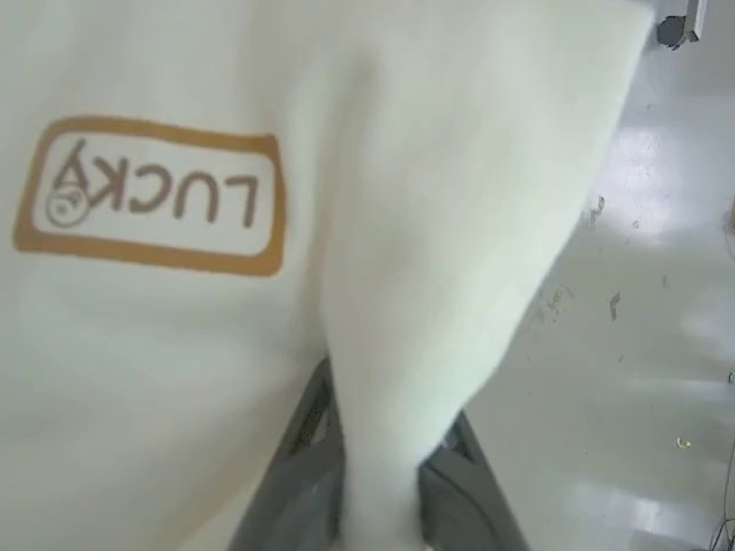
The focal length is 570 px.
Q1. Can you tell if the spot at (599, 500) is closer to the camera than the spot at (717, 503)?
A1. yes

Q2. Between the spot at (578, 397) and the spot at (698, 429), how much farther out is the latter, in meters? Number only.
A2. 0.48

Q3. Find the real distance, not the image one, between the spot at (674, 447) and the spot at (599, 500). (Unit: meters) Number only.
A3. 0.40

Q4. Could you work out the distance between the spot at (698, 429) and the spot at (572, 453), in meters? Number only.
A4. 0.73

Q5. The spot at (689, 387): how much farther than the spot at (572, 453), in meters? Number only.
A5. 0.40

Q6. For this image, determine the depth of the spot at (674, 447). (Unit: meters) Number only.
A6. 1.48

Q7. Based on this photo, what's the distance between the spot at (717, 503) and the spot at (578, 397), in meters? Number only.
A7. 1.11

